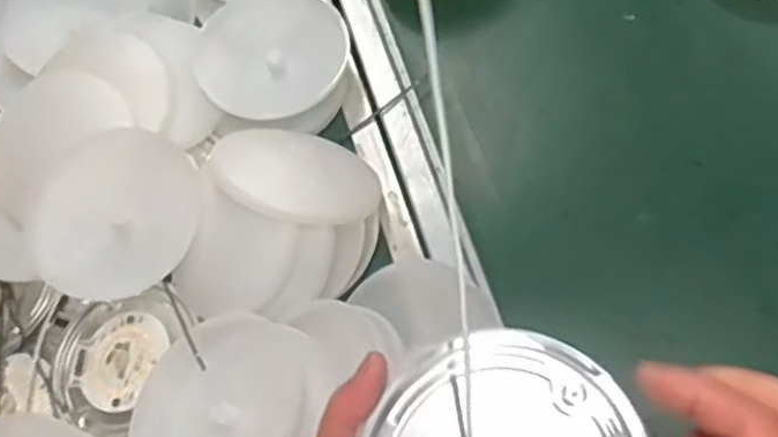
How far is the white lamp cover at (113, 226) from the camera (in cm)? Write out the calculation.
Opposite edges: (29, 211), (200, 211)
True size ≈ 10.9 cm
Apparent size = 200 − 29 = 171 px
Focal length ≈ 760 px
Distance from the camera = focal length × true size / apparent size = 760 × 10.9 / 171 = 48.4 cm
